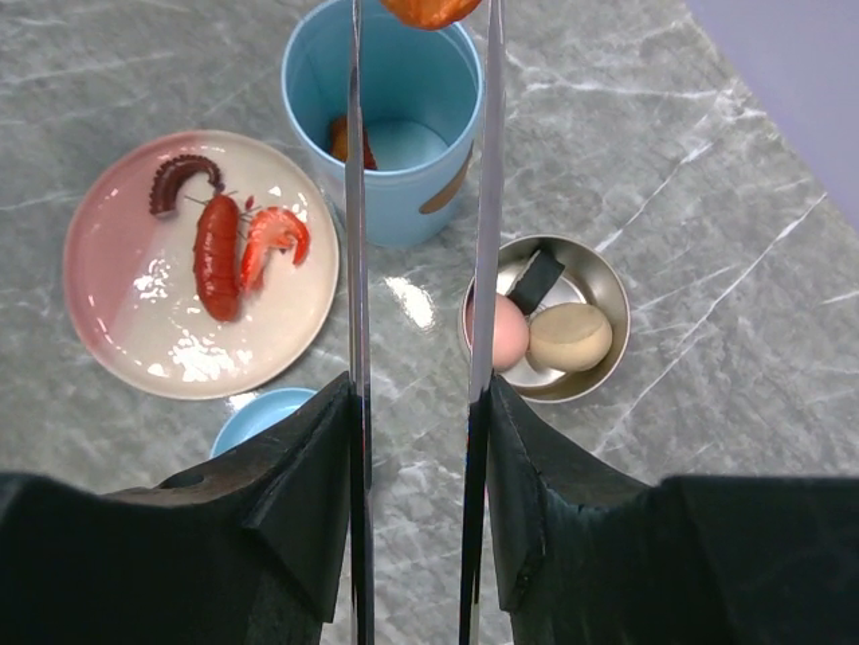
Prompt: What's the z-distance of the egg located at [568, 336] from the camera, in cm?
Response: About 36.7 cm.

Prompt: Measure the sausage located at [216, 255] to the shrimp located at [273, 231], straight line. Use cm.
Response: Around 4.5 cm, point to point.

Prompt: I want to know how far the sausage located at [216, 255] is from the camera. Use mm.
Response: Maybe 385 mm.

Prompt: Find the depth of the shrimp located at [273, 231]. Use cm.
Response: It's roughly 40.3 cm from the lens.

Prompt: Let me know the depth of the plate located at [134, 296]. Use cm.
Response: The camera is 40.4 cm from the plate located at [134, 296].

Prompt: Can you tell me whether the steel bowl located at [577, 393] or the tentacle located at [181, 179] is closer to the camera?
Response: The nearer one is the steel bowl.

